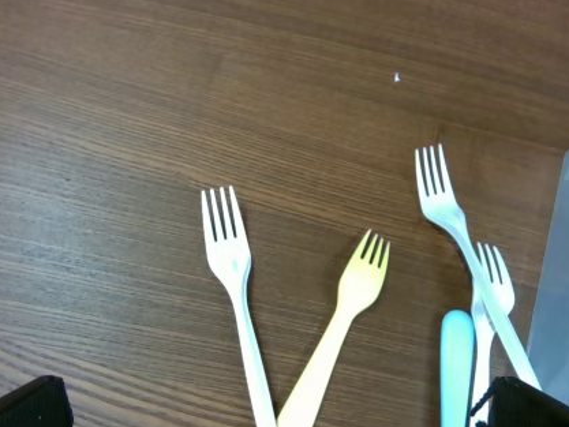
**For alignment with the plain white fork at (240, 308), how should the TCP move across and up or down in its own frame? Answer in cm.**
It's 2.4 cm left and 7.9 cm down in the gripper's frame.

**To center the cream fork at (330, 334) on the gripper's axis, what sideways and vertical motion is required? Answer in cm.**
To line the gripper up with the cream fork at (330, 334) in its own frame, it should move 3.0 cm right and 9.9 cm down.

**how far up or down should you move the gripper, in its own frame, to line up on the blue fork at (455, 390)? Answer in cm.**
The TCP, moving up or down in the end effector's frame to center on the blue fork at (455, 390), needs to go 12.8 cm down.

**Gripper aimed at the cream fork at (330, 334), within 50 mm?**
No.

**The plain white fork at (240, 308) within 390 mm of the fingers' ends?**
Yes.

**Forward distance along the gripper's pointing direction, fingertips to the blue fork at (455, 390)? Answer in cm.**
Around 13.1 cm forward.

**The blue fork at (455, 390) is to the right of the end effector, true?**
Yes.

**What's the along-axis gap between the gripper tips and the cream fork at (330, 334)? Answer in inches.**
Around 5.8 in forward.

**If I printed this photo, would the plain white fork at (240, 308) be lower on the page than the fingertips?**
No.

